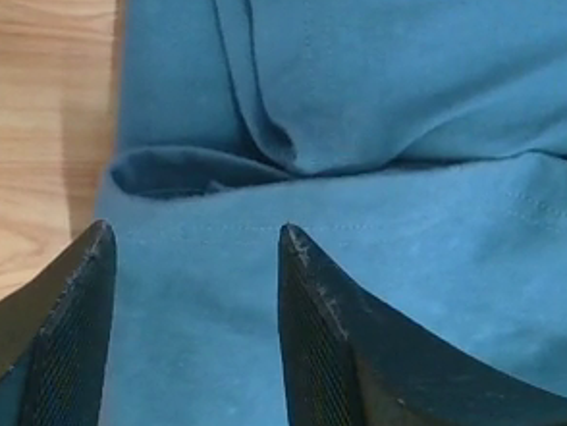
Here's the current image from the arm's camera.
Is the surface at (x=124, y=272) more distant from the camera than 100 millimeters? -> Yep
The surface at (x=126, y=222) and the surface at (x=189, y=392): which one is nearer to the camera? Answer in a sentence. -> The surface at (x=126, y=222) is in front.
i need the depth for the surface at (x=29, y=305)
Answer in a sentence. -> Its depth is about 100 millimeters.
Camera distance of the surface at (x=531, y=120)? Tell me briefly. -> Roughly 222 millimeters from the viewpoint.
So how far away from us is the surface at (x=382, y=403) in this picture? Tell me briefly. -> Close to 70 millimeters.
